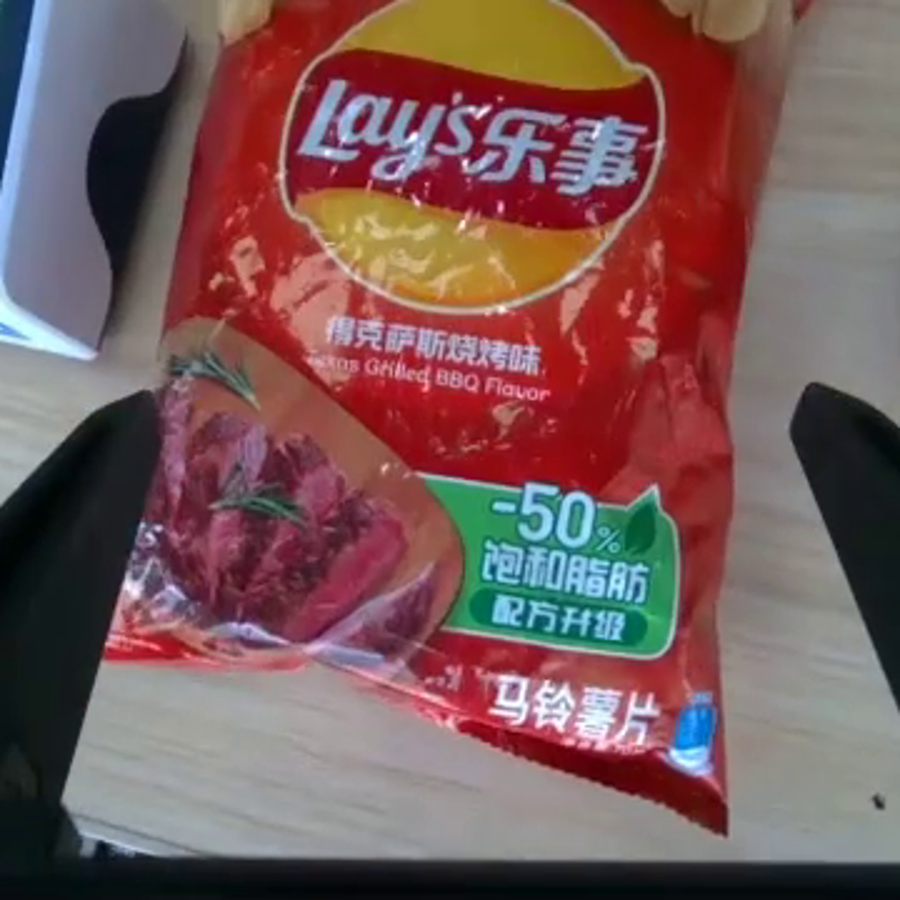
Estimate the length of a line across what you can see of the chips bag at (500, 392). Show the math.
Physical size ≈ 13.4 cm
Endpoints: (165, 361), (725, 413)
Size in the image = √((725 − 165)² + (413 − 361)²) = 562 px
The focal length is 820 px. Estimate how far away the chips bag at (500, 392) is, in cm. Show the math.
Distance from the camera = focal length × physical size / size in the image = 820 × 13.4 / 562 = 19.6 cm
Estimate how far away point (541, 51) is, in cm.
19.4
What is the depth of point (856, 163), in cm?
24.1
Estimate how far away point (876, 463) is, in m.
0.103
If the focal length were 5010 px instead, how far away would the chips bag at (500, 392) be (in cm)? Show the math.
Distance from the camera = focal length × physical size / size in the image = 5010 × 13.4 / 562 = 119.5 cm
